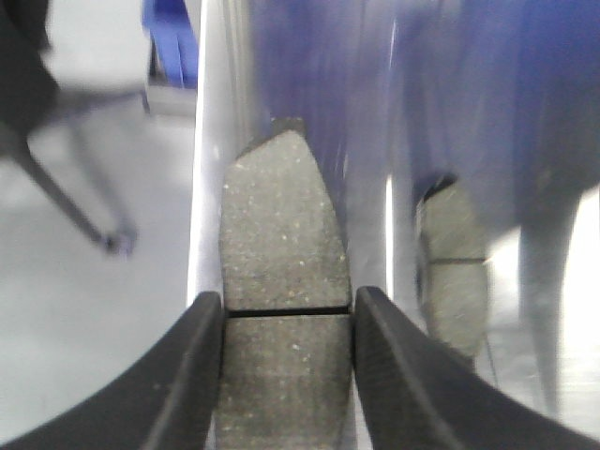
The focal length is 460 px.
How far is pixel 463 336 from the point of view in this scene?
262mm

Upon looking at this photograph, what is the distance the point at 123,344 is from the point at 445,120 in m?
0.925

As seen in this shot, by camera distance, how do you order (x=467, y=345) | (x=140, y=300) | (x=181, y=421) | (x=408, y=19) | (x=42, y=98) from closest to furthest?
(x=181, y=421) < (x=467, y=345) < (x=408, y=19) < (x=42, y=98) < (x=140, y=300)

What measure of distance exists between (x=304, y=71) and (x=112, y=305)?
2.909ft

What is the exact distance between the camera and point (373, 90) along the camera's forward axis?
31.8 cm

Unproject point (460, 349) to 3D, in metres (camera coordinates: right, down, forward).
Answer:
(0.094, 0.081, 0.260)

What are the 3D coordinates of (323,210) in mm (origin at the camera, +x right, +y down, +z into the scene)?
(9, 2, 121)

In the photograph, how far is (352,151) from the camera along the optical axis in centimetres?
30.4

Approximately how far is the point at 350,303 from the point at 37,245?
1.116 metres

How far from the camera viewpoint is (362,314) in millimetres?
110

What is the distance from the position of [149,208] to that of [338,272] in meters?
1.054

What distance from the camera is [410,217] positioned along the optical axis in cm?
29.2

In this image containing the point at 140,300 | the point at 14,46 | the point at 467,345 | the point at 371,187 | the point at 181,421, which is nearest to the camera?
the point at 181,421

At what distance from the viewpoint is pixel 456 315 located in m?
0.265

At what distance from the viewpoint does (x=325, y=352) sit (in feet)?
0.363

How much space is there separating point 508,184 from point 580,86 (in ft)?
0.307

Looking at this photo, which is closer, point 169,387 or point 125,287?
point 169,387

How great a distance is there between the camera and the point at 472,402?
0.071m

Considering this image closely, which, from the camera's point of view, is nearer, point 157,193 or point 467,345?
point 467,345

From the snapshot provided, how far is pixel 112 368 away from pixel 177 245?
0.298 metres

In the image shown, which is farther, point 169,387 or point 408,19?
point 408,19

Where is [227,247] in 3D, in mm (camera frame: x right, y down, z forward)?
(-16, 11, 119)

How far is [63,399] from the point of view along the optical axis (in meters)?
0.988
